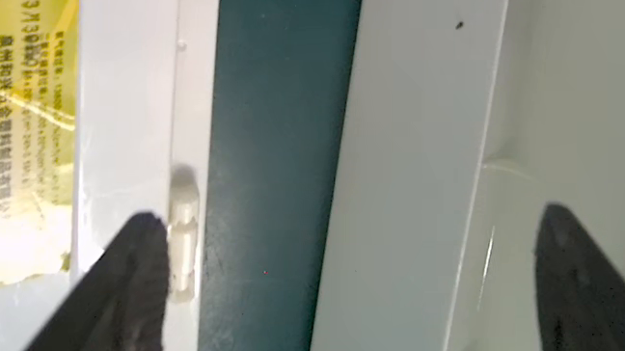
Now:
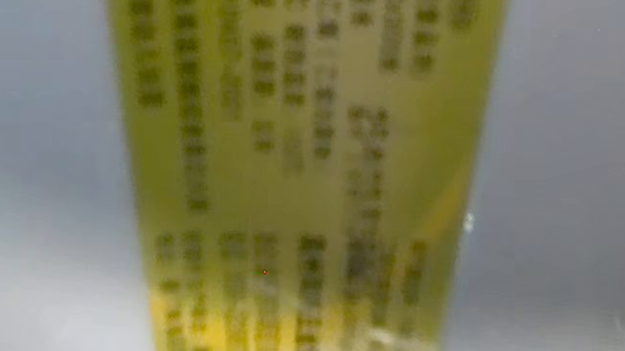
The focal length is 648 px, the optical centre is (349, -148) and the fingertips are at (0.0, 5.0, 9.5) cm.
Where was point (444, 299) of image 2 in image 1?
[75, 66]
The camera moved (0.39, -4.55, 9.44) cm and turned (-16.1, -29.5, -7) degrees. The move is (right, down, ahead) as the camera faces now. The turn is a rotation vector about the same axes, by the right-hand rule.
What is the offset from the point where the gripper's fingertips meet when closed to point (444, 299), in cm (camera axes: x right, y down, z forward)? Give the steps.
Match in image 1: (75, 66)
Lens distortion: small
Corrected for the turn = (75, 66) rotated by (16.1, 29.5, 7) degrees = (419, -146)
Parallax in y = -146 - 299 = -445 px
Pixels from centre = -146 - (-148) = 2 px
Depth = (focal length · move down - pixels from centre · move ahead) / parallax = (648 · (-4.55) - 2 · 9.44) / (-445) = (-2948.4 - 18.88) / (-445) = -2967.28 / (-445) = 6.7 cm
Right of the camera ≈ 1.0 cm
Down from the camera ≈ 4.3 cm
Offset = (right, down, depth) - fingertips = (1.0, 4.3, 6.7) - (0.0, 5.0, 9.5) = (1.0, -0.7, -2.8) cm
Between the fingers? no
